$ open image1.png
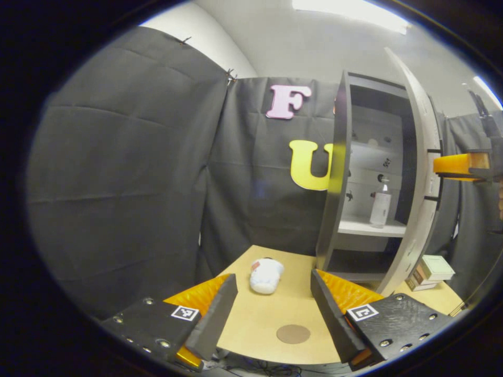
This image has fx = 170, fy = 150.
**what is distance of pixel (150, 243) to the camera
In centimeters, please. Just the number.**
68.2

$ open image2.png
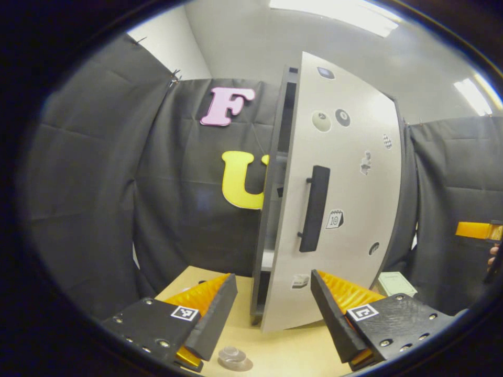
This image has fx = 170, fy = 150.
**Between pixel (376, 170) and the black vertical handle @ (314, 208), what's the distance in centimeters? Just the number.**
23.3

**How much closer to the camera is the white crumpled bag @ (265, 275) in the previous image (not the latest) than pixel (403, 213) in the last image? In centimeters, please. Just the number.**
21.3

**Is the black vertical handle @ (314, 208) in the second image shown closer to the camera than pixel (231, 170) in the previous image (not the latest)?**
Yes.

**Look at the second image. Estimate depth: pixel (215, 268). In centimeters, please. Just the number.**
84.0

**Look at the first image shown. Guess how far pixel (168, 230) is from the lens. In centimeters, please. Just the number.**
78.6

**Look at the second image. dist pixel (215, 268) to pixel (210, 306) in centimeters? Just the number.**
88.5

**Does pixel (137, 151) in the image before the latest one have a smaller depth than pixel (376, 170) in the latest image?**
No.

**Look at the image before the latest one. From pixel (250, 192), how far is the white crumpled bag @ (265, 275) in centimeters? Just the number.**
57.2

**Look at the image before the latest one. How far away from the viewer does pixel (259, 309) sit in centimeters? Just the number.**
43.6

